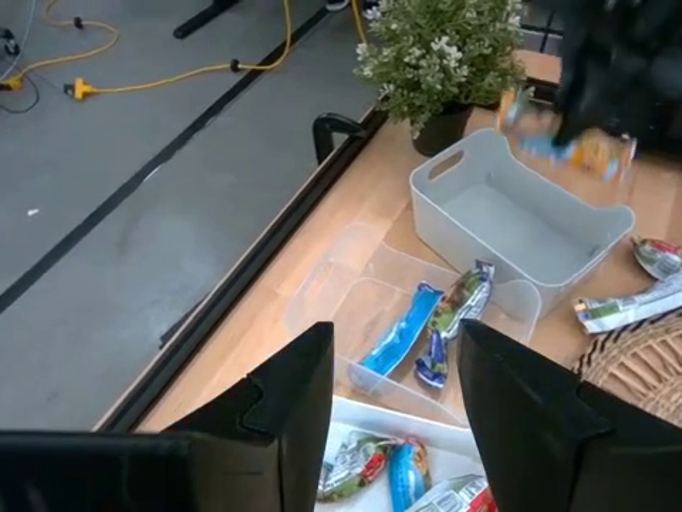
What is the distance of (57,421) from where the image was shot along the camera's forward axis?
132.9 centimetres

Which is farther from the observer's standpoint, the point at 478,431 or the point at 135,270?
the point at 135,270

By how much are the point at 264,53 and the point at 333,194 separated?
7.331ft

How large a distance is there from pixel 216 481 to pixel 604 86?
38.6cm

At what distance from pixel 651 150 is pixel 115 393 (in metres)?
1.44

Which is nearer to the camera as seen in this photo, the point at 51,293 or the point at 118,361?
the point at 118,361

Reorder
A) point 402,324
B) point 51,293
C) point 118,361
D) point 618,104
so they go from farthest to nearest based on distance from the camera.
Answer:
point 51,293 > point 118,361 > point 402,324 > point 618,104

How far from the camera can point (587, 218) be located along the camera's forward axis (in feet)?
1.61

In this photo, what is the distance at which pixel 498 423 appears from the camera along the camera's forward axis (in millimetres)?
79

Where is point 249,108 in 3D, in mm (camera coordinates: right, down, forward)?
(-445, -712, 2230)

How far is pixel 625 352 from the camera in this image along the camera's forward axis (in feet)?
1.45

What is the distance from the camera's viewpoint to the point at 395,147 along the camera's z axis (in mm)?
656

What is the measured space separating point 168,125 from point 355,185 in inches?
73.12

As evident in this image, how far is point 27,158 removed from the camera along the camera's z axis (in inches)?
83.01

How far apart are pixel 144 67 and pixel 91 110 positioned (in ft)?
1.36

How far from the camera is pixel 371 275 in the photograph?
525mm

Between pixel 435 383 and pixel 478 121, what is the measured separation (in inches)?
16.15

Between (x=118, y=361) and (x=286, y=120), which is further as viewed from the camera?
(x=286, y=120)

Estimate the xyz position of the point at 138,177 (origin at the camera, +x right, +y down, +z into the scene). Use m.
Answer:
(-0.873, -0.340, 1.974)

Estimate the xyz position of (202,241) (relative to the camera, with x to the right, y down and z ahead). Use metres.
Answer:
(-0.520, -0.056, 1.721)

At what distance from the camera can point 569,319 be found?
0.47 meters

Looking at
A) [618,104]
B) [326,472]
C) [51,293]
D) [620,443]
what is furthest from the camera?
[51,293]

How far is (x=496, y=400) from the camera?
0.08 meters
